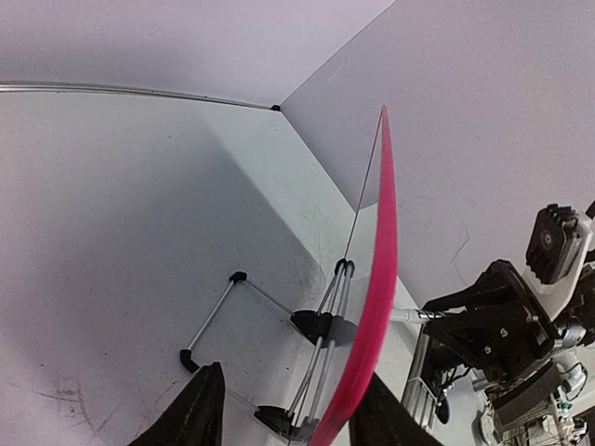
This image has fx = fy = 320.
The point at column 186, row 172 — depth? Approximately 462mm
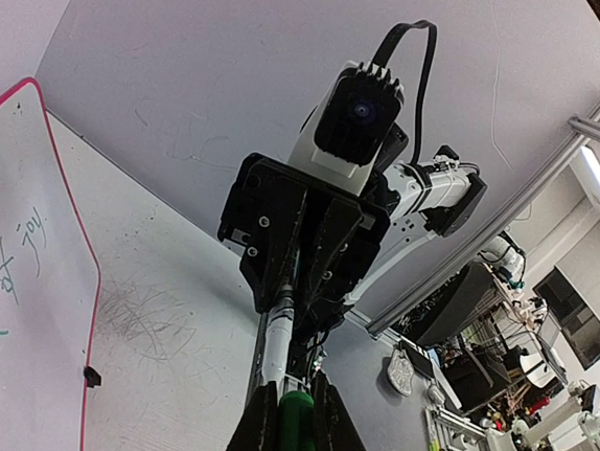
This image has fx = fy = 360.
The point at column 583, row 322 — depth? Approximately 3903mm
